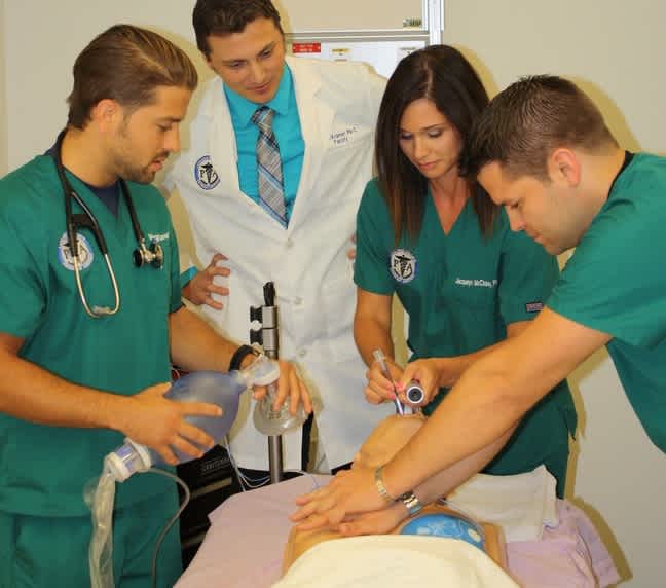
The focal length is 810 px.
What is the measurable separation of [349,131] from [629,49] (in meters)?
1.18

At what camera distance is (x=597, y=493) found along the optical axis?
316cm

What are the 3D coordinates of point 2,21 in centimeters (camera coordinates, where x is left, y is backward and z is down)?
(121, -295, -100)

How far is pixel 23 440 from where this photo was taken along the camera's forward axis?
167 centimetres

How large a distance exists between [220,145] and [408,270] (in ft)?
2.28

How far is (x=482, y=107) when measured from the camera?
6.31 ft

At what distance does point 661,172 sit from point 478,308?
77 cm

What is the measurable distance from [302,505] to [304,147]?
3.60ft

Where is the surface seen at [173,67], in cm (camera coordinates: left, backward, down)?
(34, -172, -48)

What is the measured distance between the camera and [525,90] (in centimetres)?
145

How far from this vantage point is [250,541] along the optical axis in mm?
1715

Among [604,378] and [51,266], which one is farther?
[604,378]

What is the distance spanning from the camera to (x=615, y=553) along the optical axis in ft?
10.3

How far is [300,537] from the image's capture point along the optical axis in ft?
5.18

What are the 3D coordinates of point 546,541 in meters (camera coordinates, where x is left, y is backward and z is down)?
(-0.43, -1.64, 0.50)

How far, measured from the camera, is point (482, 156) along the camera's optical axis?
4.90 ft

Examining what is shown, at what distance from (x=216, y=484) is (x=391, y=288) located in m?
0.97

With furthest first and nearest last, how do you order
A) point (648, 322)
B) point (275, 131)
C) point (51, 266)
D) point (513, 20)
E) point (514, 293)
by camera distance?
point (513, 20) > point (275, 131) > point (514, 293) > point (51, 266) > point (648, 322)

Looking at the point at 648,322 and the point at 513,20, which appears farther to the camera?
the point at 513,20

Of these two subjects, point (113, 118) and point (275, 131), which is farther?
point (275, 131)

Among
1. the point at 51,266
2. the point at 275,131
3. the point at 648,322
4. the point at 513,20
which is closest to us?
the point at 648,322

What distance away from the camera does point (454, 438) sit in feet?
4.83

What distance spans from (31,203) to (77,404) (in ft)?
1.36
